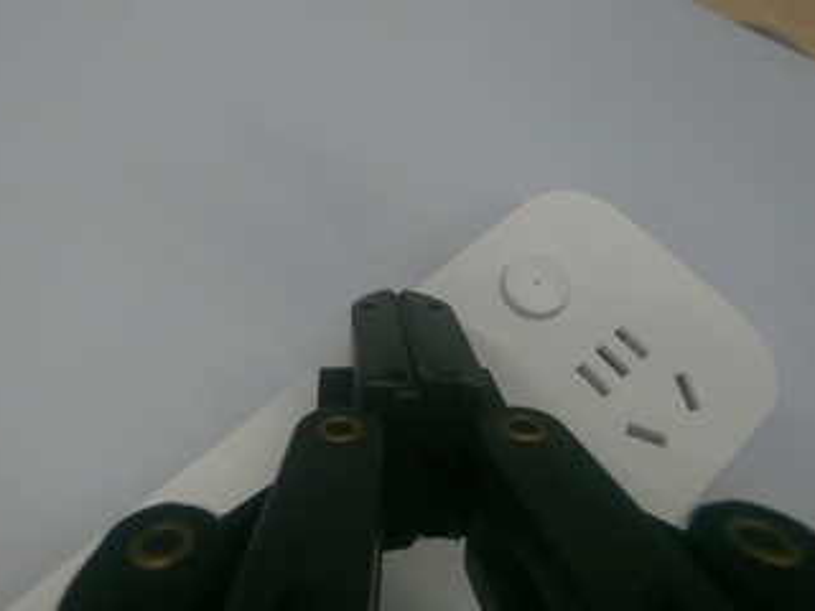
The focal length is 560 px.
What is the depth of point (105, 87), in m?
0.179
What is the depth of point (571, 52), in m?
0.192
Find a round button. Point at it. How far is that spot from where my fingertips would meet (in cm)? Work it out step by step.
Where the fingertips would meet: pixel (379, 337), depth: about 11.2 cm
Round button: pixel (536, 283), depth: about 11.9 cm
Ahead = object depth - fingertip depth = 11.9 - 11.2 = 0.7 cm
Right of the fingertips: about 3.4 cm
Down from the fingertips: about -1.1 cm
Straight-line distance = sqrt(ahead^2 + right^2 + down^2) = sqrt(0.7^2 + 3.4^2 + (-1.1)^2) = 3.6 cm
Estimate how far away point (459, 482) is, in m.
0.074
